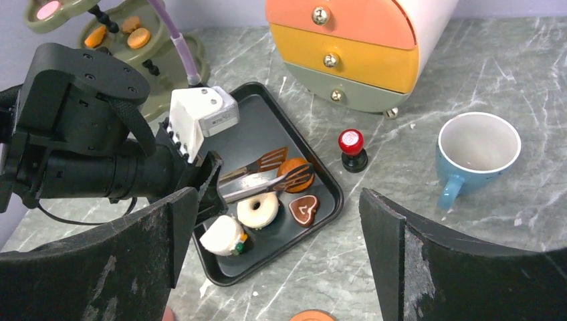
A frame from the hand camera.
fingertip approach offset of the blue cup (inches): 6.8
the blue cup left or right of hand: right
